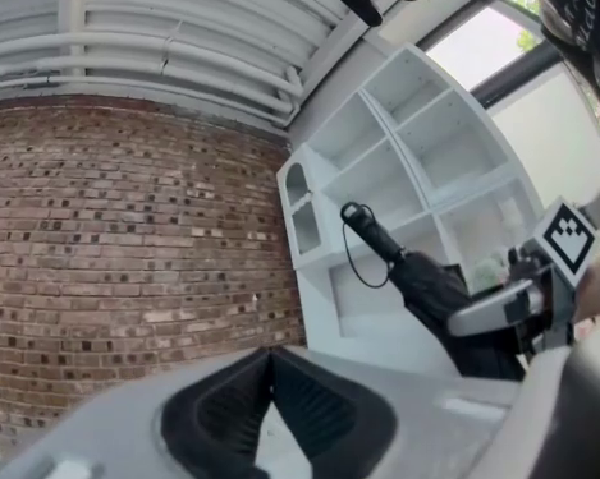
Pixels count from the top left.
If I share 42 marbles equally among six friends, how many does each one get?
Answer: Each friend gets seven marbles.
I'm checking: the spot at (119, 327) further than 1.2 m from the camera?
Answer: no
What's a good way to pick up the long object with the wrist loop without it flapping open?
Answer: Grip it firmly around its closed fabric or by its handle, and keep clear of any release button.
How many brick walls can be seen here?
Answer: There is one brick wall in view.
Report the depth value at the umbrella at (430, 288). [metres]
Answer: 0.206 m
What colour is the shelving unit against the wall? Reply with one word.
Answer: White
